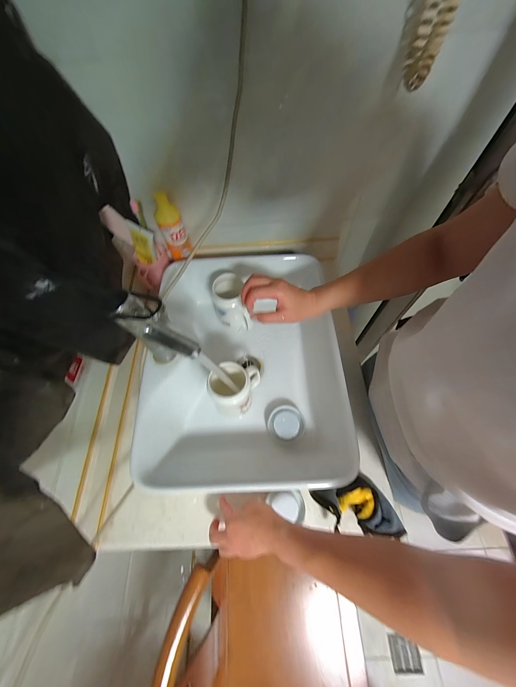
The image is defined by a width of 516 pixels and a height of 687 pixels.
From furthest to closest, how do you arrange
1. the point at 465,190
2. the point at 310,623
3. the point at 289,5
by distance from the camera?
the point at 310,623 → the point at 465,190 → the point at 289,5

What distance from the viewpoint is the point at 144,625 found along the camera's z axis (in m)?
0.941

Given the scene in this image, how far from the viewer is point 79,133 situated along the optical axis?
0.411 m

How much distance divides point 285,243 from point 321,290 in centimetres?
34.8

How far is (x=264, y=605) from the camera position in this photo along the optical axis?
67.5 cm

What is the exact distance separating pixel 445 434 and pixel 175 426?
16.82 inches

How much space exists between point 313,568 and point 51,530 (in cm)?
32.0

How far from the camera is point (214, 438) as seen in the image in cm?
50.4

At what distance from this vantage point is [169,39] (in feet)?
1.396

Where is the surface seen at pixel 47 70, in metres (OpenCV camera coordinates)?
(-0.294, -0.383, 0.346)

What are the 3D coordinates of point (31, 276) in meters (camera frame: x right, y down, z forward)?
(-0.262, -0.078, 0.287)

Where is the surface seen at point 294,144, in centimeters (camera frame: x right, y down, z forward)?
(7.9, -42.6, 52.7)

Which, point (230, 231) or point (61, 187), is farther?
point (230, 231)

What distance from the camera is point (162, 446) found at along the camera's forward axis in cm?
46.1

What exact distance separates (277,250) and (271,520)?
2.113 feet

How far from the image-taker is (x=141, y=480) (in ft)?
1.254

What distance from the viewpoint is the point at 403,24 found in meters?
0.367

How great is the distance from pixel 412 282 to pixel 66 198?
576mm

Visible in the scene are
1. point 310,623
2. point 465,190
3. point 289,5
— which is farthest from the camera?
point 310,623

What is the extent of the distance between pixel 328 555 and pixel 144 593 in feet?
3.934

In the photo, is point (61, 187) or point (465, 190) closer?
point (61, 187)

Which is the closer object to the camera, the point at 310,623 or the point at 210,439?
the point at 210,439

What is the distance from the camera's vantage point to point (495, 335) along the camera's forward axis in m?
0.183
